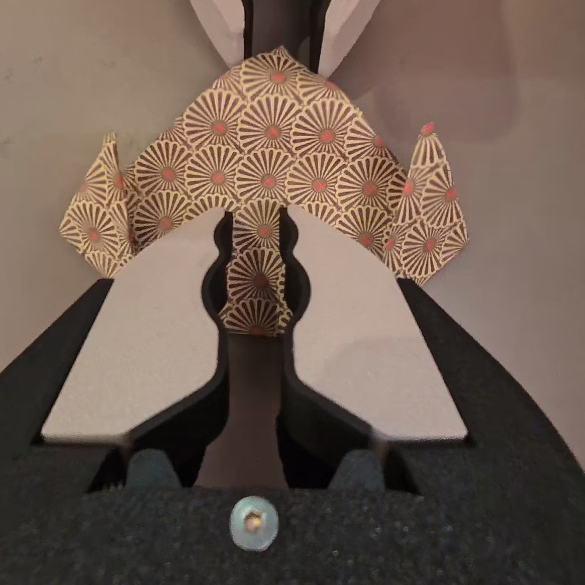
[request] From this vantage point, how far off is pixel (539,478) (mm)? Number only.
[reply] 64
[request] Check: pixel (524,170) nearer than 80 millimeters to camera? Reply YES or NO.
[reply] NO
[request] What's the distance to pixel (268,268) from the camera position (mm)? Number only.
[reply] 144
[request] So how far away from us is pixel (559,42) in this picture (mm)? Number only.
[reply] 148
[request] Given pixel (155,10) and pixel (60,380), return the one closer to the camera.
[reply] pixel (60,380)
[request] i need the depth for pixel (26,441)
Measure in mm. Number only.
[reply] 62
